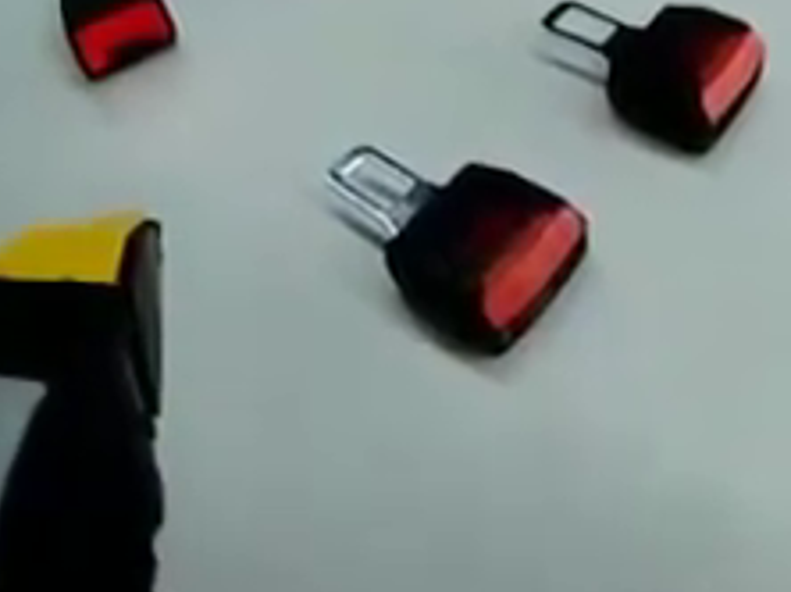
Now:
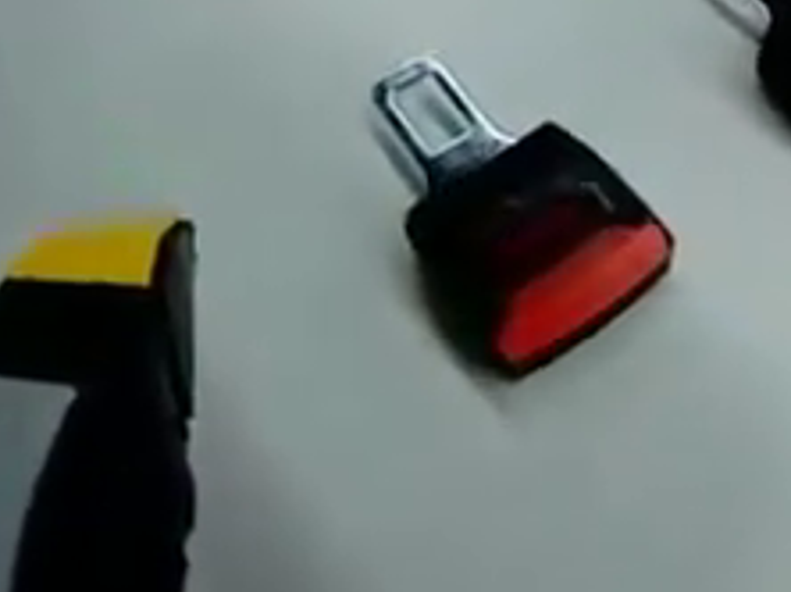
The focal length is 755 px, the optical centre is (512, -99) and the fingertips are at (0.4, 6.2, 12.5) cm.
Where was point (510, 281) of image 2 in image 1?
[477, 266]
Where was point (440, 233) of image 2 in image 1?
[413, 252]
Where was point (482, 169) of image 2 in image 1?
[433, 201]
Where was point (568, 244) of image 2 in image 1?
[513, 237]
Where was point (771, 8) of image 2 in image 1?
[608, 57]
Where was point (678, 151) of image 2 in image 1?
[564, 169]
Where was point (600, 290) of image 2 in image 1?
[544, 267]
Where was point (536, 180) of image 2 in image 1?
[477, 198]
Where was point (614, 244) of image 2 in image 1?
[547, 229]
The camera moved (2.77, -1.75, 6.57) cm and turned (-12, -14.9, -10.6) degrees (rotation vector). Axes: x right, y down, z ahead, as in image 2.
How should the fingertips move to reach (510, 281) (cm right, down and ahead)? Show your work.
Match in image 1: (477, 266)
Lens distortion: large, but it has little effect on this depth
Corrected for the turn = (477, 266) rotated by (12, 14.9, 10.6) degrees = (622, 95)
Shift in y = 95 − 281 = -186 px
Pixels from centre = 95 − (-99) = 194 px
Depth = (focal length × move down − pixels from centre × move ahead) ÷ shift = (755 × (-1.75) − 194 × 6.57) ÷ (-186) = (-1321.25 − 1274.58) ÷ (-186) = -2595.83 ÷ (-186) = 14.0 cm
Right of the camera ≈ 0.0 cm
Down from the camera ≈ 7.8 cm
Offset = (right, down, depth) − fingertips = (0.0, 7.8, 14.0) − (0.4, 6.2, 12.5) = (-0.4, 1.6, 1.5) cm
Would closing now pinch that exact spot? maybe
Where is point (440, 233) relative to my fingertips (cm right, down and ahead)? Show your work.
Match in image 1: (413, 252)
Lens distortion: large, but it has little effect on this depth
Corrected for the turn = (413, 252) rotated by (12, 14.9, 10.6) degrees = (566, 68)
Shift in y = 68 − 233 = -165 px
Pixels from centre = 68 − (-99) = 167 px
Depth = (focal length × move down − pixels from centre × move ahead) ÷ shift = (755 × (-1.75) − 167 × 6.57) ÷ (-165) = (-1321.25 − 1097.19) ÷ (-165) = -2418.44 ÷ (-165) = 14.7 cm
Right of the camera ≈ -1.5 cm
Down from the camera ≈ 7.0 cm
Offset = (right, down, depth) − fingertips = (-1.5, 7.0, 14.7) − (0.4, 6.2, 12.5) = (-1.9, 0.8, 2.2) cm
Would closing now pinch that exact spot? no
